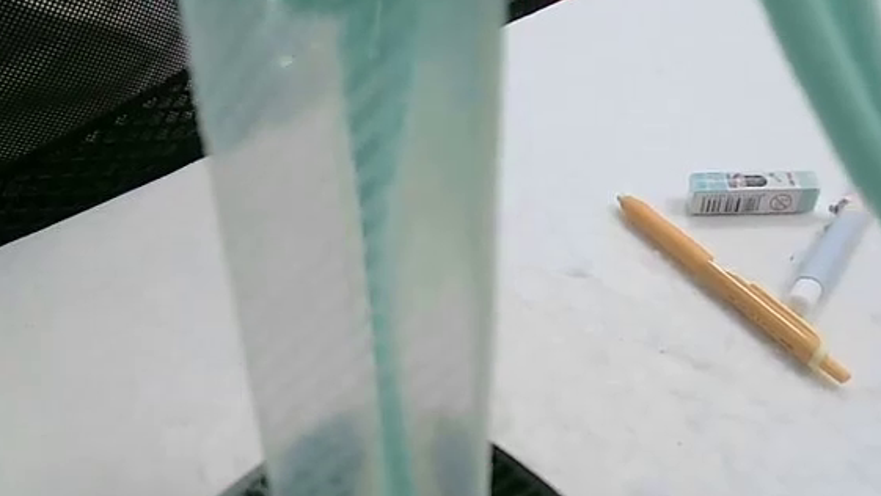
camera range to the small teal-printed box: 0.301 m
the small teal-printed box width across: 0.017 m
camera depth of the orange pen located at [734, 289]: 0.275 m
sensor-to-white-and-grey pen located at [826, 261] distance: 0.281 m
